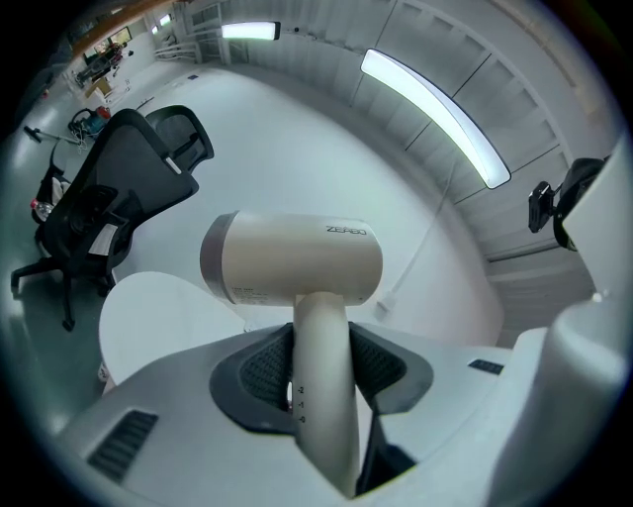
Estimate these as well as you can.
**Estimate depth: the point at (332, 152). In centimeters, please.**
95.9

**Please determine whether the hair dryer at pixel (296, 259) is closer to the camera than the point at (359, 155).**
Yes.

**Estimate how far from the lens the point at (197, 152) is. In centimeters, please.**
41.8

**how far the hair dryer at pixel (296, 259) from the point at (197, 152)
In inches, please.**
26.6

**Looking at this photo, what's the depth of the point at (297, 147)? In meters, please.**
0.919

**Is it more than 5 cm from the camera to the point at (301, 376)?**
Yes.

